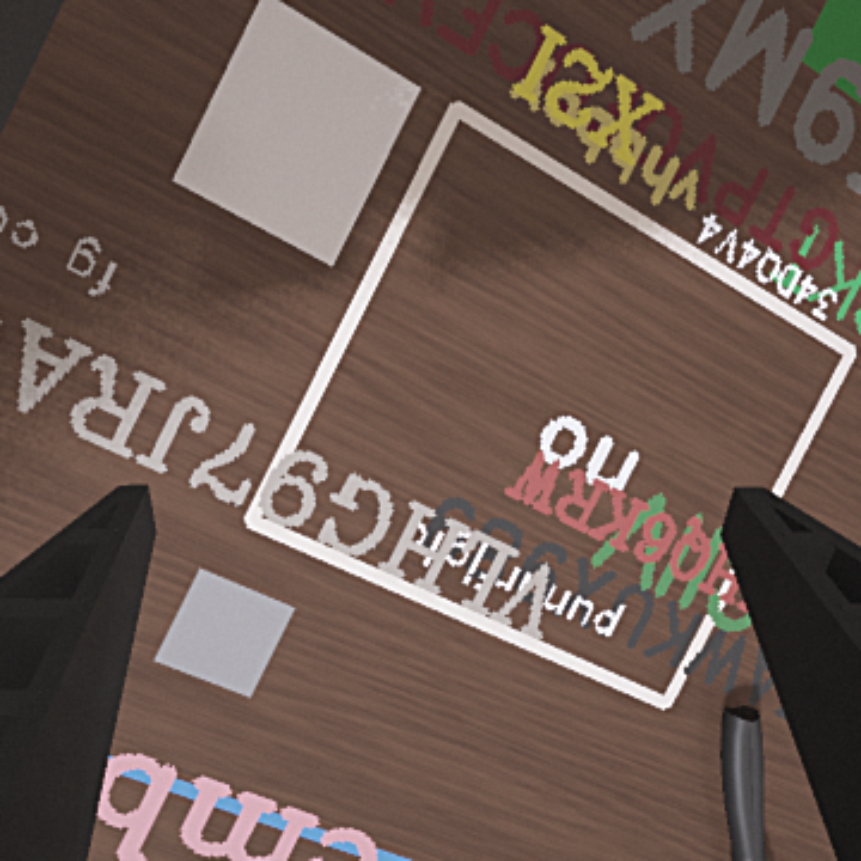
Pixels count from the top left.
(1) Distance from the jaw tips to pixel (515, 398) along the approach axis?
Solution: ~0.057m.
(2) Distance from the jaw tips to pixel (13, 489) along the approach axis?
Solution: ~0.031m.
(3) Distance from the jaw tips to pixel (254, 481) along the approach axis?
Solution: ~0.040m.
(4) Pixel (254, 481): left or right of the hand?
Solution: Left.
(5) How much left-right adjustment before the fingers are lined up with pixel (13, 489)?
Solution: 0.072m to the left.
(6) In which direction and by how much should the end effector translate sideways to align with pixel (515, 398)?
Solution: 0.020m to the right.
